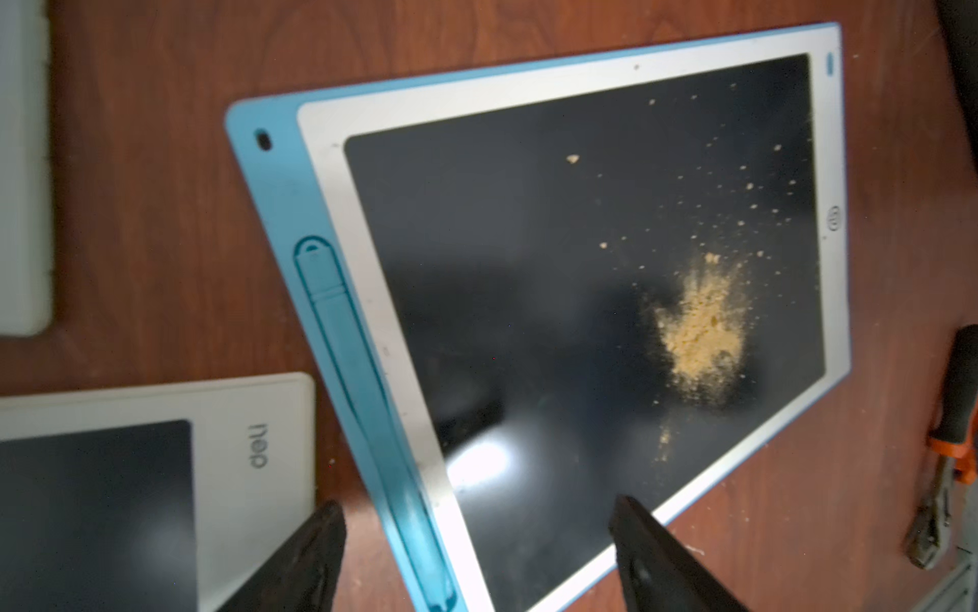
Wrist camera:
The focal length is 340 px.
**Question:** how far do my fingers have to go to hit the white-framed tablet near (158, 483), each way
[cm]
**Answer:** 8.1 to the left, 1.4 up, 0.3 back

